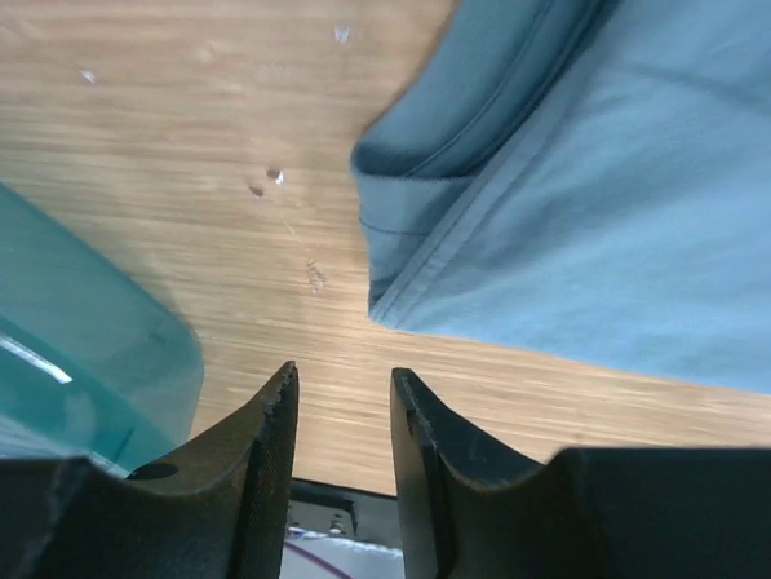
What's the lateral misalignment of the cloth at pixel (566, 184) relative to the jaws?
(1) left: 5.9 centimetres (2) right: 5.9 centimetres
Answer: 2
